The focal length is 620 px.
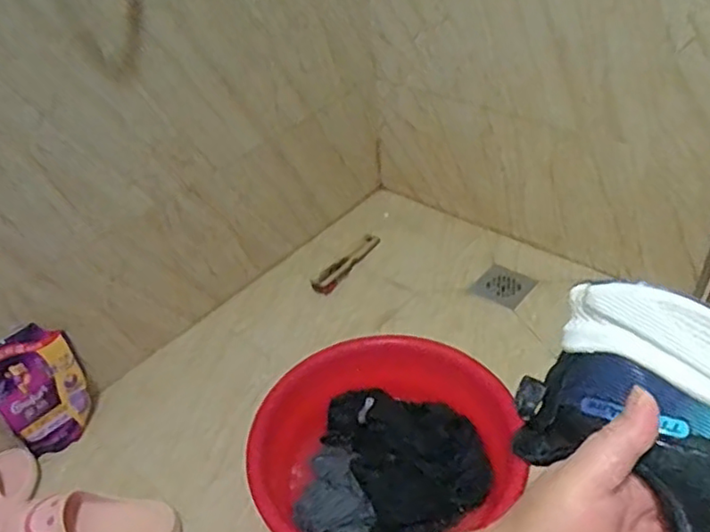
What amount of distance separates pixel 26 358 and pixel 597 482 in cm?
88.0

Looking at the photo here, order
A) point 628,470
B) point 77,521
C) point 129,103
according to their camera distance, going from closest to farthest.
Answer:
point 628,470
point 77,521
point 129,103

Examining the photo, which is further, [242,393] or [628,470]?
[242,393]

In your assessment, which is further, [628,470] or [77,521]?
[77,521]

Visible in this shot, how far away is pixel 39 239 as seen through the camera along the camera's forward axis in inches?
36.99

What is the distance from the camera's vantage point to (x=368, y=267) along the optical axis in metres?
1.268

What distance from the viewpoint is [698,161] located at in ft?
3.244

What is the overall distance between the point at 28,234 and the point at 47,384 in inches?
9.22

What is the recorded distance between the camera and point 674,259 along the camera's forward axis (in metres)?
1.086

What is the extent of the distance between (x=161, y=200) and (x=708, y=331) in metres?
0.952

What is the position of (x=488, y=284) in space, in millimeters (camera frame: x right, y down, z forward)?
(258, 36, 1213)

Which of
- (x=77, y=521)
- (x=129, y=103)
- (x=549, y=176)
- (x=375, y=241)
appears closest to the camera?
(x=77, y=521)

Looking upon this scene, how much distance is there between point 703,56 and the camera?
0.900 metres

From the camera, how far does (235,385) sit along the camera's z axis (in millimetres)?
1096

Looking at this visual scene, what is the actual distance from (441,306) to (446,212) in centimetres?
31.3

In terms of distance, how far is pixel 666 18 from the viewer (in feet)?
2.918

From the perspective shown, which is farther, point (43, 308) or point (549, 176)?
point (549, 176)

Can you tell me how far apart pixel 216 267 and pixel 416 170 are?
1.648ft

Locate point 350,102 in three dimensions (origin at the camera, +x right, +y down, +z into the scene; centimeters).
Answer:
(-0.9, -34.4, 131.1)

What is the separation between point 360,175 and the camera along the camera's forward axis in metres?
1.418

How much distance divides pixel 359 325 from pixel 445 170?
427 mm

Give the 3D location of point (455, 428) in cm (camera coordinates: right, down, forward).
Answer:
(14.2, 23.0, 88.4)

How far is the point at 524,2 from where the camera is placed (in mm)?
993
